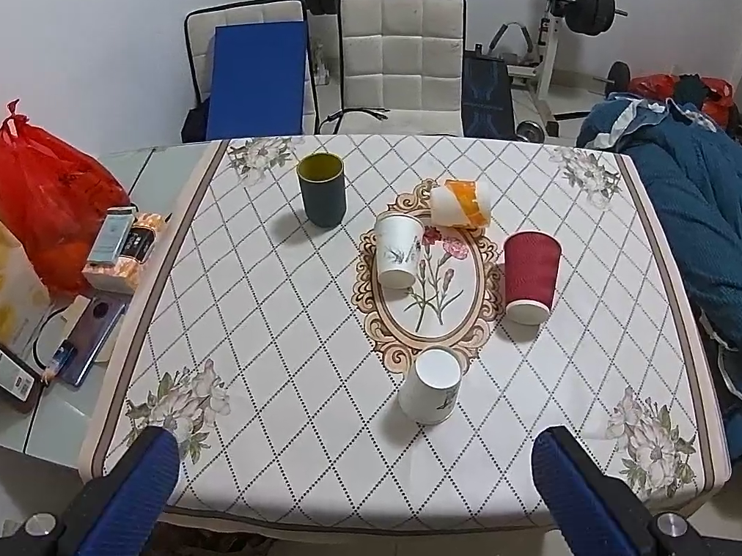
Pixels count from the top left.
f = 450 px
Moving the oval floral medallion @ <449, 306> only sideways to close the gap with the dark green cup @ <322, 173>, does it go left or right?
left
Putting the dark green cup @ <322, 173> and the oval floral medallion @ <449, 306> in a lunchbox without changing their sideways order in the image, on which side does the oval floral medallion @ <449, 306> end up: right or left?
right
